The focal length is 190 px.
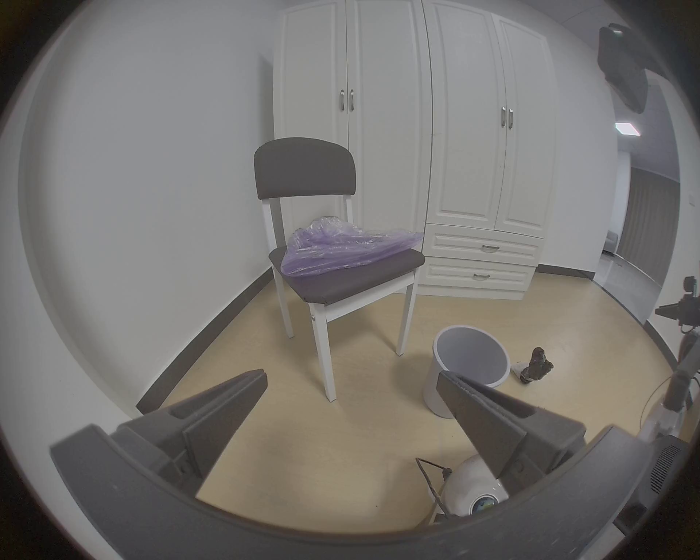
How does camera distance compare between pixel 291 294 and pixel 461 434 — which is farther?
pixel 291 294

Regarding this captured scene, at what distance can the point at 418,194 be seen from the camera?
85.6 centimetres

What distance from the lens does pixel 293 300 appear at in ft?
3.630

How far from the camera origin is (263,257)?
4.005 ft

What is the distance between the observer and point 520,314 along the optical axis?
90.4 centimetres

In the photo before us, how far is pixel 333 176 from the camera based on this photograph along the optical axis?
647mm

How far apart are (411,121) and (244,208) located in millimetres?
1001

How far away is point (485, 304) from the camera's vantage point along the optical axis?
3.337 ft

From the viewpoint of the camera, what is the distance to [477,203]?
81.5cm

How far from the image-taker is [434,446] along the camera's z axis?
1.357ft

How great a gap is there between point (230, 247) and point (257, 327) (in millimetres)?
452

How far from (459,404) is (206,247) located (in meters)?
1.013

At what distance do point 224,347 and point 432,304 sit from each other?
1.126m

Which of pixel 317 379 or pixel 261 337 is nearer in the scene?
pixel 317 379

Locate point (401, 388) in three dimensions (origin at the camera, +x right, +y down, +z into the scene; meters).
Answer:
(0.184, 0.382, 0.606)

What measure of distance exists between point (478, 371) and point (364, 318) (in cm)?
57.6

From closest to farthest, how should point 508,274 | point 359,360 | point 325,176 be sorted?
point 325,176 → point 359,360 → point 508,274

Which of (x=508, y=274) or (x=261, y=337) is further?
(x=508, y=274)

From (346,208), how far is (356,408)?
75.0 centimetres

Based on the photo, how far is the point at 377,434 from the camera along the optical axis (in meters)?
0.466

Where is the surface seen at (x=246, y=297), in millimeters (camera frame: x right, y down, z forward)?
(-626, 101, 1056)

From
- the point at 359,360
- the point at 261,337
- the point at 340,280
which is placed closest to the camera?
the point at 340,280

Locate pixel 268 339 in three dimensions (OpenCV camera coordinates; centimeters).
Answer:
(-38.1, 27.4, 82.2)
